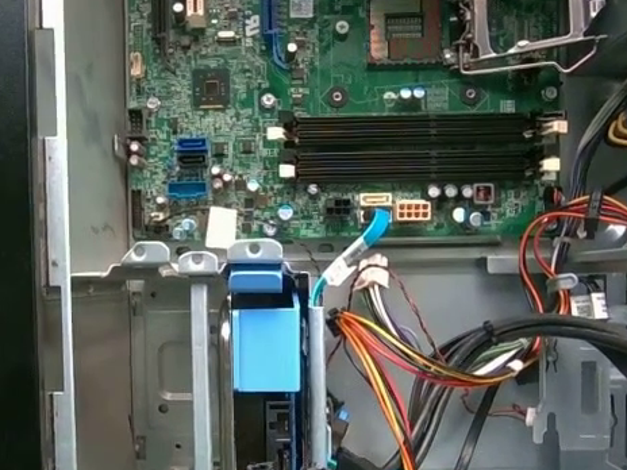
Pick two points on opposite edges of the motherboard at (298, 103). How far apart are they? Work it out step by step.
True size ≈ 24.4 cm
Opposite edges: (129, 103), (560, 103)
Size in pixels = 560 - 129 = 431 px
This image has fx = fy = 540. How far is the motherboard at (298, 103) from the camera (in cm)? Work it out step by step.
Distance from the camera = focal length × true size / size in pixels = 540 × 24.4 / 431 = 30.6 cm
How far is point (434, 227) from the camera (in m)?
0.304
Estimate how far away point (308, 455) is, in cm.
17.7
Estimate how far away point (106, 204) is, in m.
0.274
